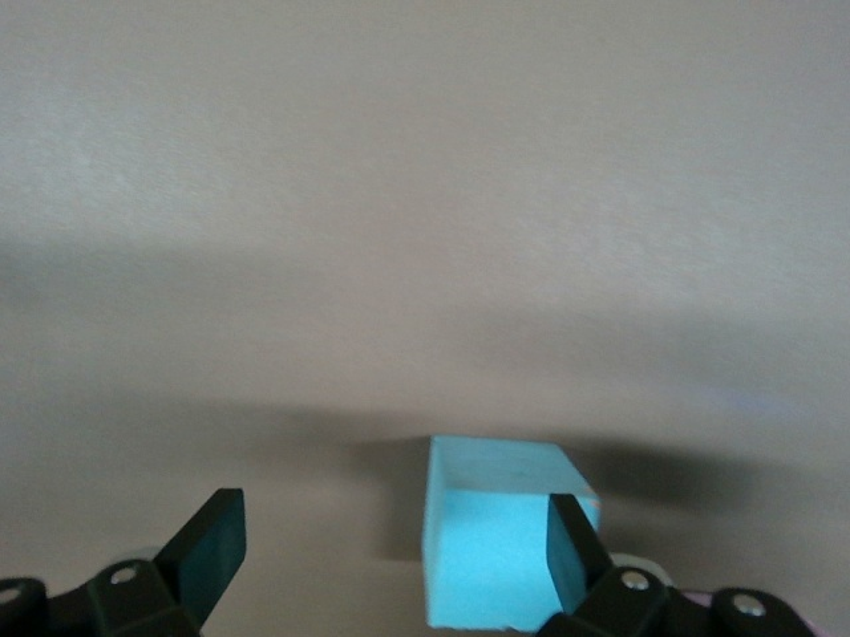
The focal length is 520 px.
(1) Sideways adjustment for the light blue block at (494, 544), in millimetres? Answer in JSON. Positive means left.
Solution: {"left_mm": -35}
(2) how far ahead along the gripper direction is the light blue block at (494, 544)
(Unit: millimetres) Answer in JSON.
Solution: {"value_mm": 26}
